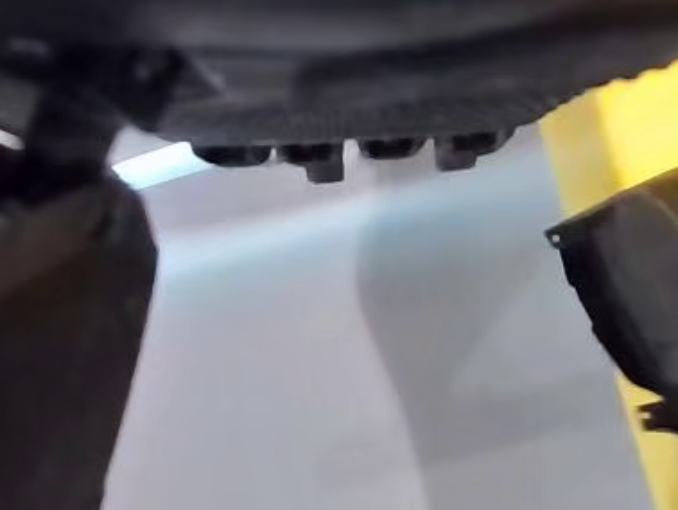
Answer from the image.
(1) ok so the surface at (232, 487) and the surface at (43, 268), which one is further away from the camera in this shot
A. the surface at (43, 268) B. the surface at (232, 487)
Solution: B
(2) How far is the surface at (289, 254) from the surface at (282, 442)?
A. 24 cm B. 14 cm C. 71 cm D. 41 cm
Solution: A
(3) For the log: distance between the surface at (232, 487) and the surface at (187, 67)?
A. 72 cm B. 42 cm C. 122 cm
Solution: A
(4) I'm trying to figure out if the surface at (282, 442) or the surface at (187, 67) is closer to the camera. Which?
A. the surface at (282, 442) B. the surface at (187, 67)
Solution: B
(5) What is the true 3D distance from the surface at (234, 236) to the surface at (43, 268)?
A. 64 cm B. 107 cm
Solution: A
